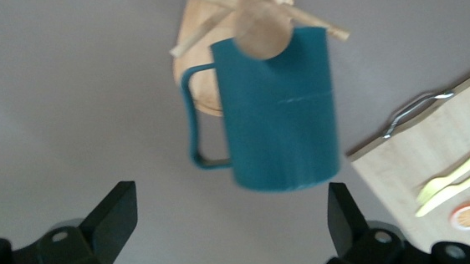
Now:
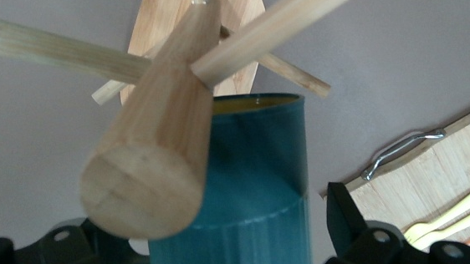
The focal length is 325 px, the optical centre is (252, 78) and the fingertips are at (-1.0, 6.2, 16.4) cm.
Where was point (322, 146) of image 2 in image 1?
[345, 110]
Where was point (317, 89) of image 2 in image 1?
[339, 35]
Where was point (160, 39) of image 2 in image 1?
[205, 19]
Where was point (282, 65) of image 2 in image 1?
[312, 19]
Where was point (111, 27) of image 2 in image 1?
[165, 14]
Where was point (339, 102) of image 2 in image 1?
[357, 69]
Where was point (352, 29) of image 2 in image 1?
[366, 4]
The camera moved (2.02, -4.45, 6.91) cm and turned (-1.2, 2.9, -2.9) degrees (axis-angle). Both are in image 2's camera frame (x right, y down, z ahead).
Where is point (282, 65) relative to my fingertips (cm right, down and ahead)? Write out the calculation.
Same point in image 1: (312, 19)
Lens distortion: small
With the camera's turn undone = (312, 19) rotated by (1.2, -2.9, 2.9) degrees = (298, 15)
Disparity in y = 15 − 65 = -50 px
Pixels from centre = 15 − 78 = -63 px
Depth = (focal length × move down − pixels from centre × move ahead) / disparity = (325 × (-4.45) − (-63) × 6.91) / (-50) = (-1446.25 − (-435.33)) / (-50) = -1010.92 / (-50) = 20.2 cm
Right of the camera = (x − centre x) × depth / focal length = (282 − 252) × 20.2 / 325 = 1.9 cm
Down from the camera = (y − centre y) × depth / focal length = (65 − 78) × 20.2 / 325 = -0.8 cm
Offset = (right, down, depth) − fingertips = (1.9, -0.8, 20.2) − (-1.0, 6.2, 16.4) = (2.9, -7.0, 3.8) cm
Is that point where the fingertips would close? no
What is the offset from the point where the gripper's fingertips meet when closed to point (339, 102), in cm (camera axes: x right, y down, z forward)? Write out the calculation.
Same point in image 1: (357, 69)
Lens distortion: small
With the camera's turn undone = (357, 69) rotated by (1.2, -2.9, 2.9) degrees = (340, 67)
Disparity in y = 67 − 102 = -35 px
Pixels from centre = 67 − 78 = -11 px
Depth = (focal length × move down − pixels from centre × move ahead) / disparity = (325 × (-4.45) − (-11) × 6.91) / (-35) = (-1446.25 − (-76.01)) / (-35) = -1370.24 / (-35) = 39.1 cm
Right of the camera = (x − centre x) × depth / focal length = (339 − 252) × 39.1 / 325 = 10.5 cm
Down from the camera = (y − centre y) × depth / focal length = (102 − 78) × 39.1 / 325 = 2.9 cm
Offset = (right, down, depth) − fingertips = (10.5, 2.9, 39.1) − (-1.0, 6.2, 16.4) = (11.5, -3.3, 22.7) cm
Is that point where the fingertips would close? no
